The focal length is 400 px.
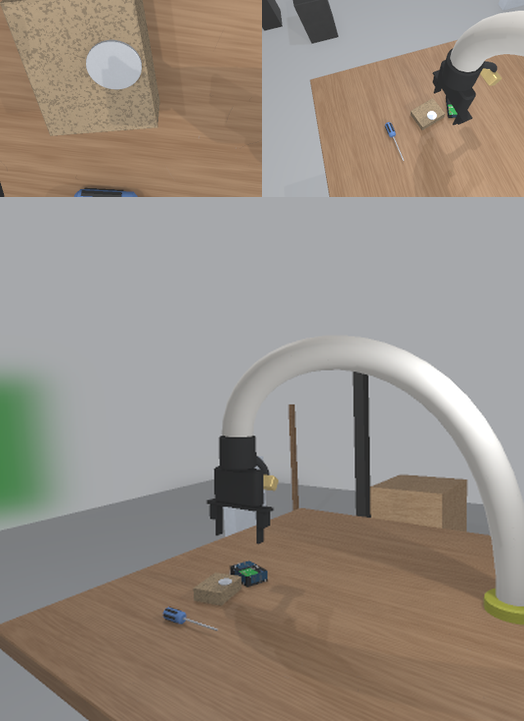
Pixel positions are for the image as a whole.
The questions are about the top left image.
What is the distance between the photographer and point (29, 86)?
22.5 cm

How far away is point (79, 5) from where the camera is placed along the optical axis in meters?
0.167

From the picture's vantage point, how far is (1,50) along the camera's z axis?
0.700 ft

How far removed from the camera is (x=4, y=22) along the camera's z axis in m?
0.203

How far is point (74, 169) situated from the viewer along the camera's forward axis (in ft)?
0.856

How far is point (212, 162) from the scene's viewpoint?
9.63 inches

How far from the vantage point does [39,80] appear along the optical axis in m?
0.192

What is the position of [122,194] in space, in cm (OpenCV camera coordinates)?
(-0.5, 6.1, 25.7)

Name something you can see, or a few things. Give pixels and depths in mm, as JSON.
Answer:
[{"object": "box", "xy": [66, 42], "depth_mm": 178}, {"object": "coin", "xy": [113, 65], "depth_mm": 180}]

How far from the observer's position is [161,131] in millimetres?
234

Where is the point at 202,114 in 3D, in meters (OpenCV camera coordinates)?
(0.041, 0.009, 0.224)
